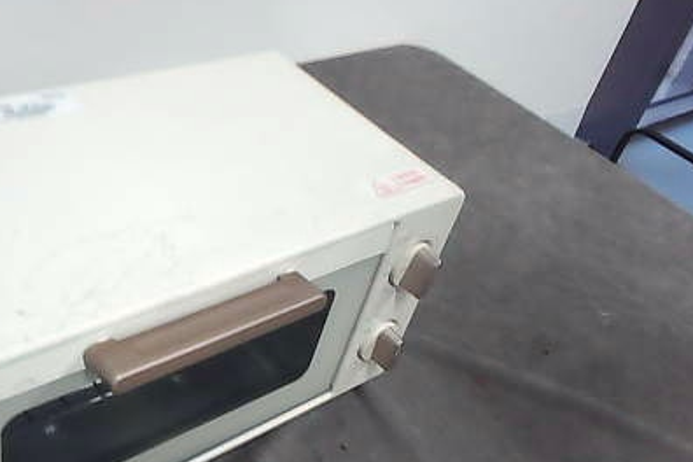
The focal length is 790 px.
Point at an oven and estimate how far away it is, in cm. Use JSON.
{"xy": [100, 214], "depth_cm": 42.6}
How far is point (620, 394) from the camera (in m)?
0.709
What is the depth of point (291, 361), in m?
0.532
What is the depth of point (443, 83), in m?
1.114
